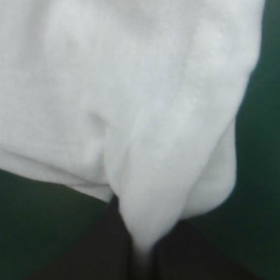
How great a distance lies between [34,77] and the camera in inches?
3.70

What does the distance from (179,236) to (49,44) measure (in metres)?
0.070

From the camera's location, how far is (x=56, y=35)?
9.0 centimetres

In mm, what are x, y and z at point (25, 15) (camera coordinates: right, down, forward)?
(-35, -39, 89)

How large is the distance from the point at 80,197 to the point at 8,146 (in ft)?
0.109

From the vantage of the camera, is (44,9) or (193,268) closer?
(193,268)

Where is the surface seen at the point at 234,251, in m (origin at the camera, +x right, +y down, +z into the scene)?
(0.039, 0.046, 0.123)

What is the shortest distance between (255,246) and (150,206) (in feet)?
0.201

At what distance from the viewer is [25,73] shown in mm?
94

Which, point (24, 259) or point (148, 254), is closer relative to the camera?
point (148, 254)

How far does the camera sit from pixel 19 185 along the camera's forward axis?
4.42 inches

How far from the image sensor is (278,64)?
9.3 centimetres

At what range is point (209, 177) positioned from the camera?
0.096 m

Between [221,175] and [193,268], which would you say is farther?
[221,175]

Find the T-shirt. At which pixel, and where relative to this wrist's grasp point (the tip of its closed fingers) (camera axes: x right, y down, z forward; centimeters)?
[102, 87], offset (-1.3, -4.2, -3.1)

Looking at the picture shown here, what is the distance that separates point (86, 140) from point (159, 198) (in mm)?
31

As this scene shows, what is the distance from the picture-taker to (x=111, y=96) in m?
0.090

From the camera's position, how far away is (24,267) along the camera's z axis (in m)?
0.126
